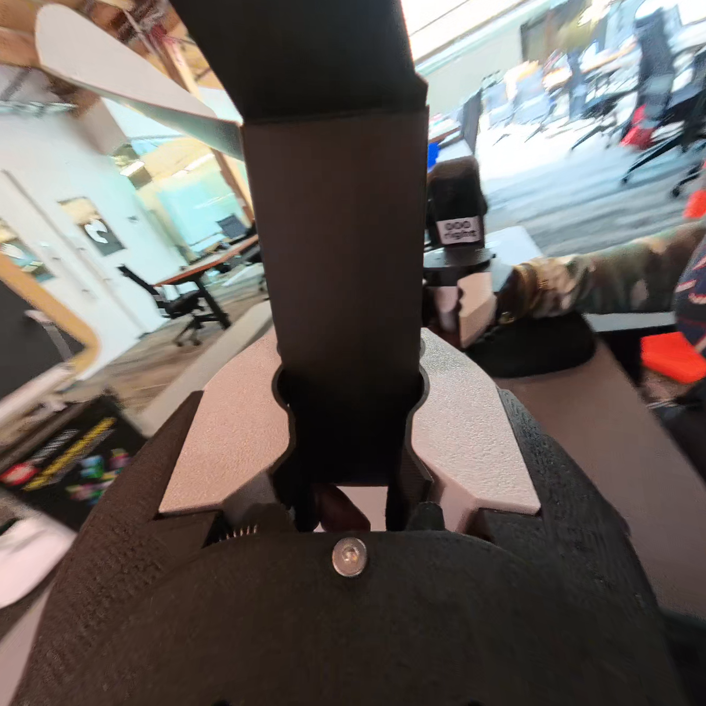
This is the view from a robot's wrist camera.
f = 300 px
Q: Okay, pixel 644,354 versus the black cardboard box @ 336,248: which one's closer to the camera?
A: the black cardboard box @ 336,248
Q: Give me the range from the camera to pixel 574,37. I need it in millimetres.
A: about 3794 mm
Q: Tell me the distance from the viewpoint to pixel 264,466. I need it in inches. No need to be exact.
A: about 3 in
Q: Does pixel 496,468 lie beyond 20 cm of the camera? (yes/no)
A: no
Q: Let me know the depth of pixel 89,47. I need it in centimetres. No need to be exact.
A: about 7 cm
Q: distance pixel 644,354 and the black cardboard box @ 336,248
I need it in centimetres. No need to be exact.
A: about 141 cm
